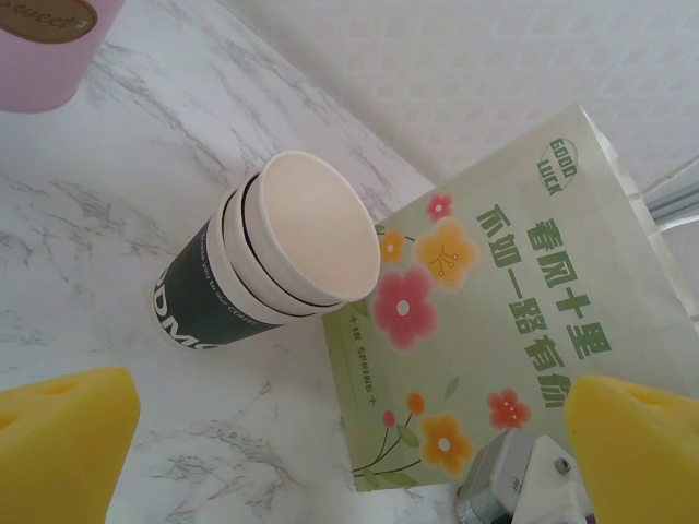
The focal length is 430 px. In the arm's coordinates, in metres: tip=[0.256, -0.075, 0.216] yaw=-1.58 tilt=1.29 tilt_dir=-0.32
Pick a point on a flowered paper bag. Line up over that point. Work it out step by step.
Flowered paper bag: pixel (525, 281)
Where the gripper would land: (49, 488)
Gap right in the picture ~ 0.173 m
Gap up in the picture ~ 0.123 m
Picture right, in the arm's axes = (cos(yaw), sin(yaw)) = (cos(-1.58), sin(-1.58)) = (-0.009, -1.000)
Picture up, in the arm's axes = (-sin(yaw), cos(yaw)) = (1.000, -0.009)
Move = gap right * picture right + gap up * picture up = 0.173 * (-0.009, -1.000) + 0.123 * (1.000, -0.009) = (0.121, -0.174) m
Goal = tip + move = (0.256, -0.075) + (0.121, -0.174) = (0.377, -0.249) m
Distance to move = sqrt(0.121**2 + (-0.174)**2) = 0.212 m
Lined up already (within 0.02 m)? 0.212 >= 0.02, so no
